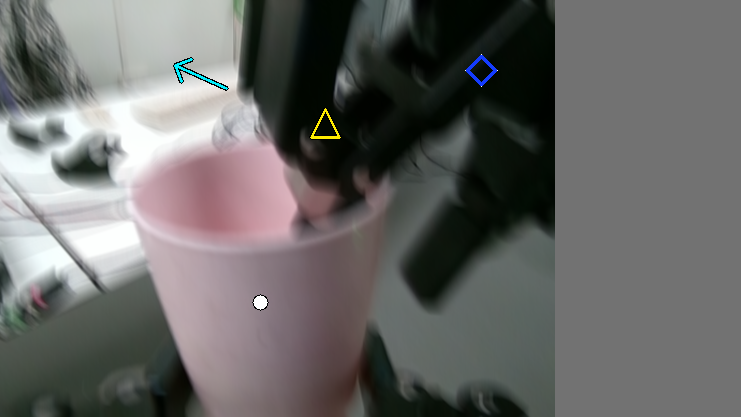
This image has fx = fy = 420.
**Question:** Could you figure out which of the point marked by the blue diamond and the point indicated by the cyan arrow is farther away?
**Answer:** point indicated by the cyan arrow

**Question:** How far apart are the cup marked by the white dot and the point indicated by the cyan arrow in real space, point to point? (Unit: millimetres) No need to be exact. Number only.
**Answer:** 2617

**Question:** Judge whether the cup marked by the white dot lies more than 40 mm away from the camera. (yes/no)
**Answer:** yes

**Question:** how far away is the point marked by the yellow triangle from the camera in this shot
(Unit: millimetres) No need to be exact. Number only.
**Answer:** 100

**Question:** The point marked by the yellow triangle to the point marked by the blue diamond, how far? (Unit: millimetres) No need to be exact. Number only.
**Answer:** 42

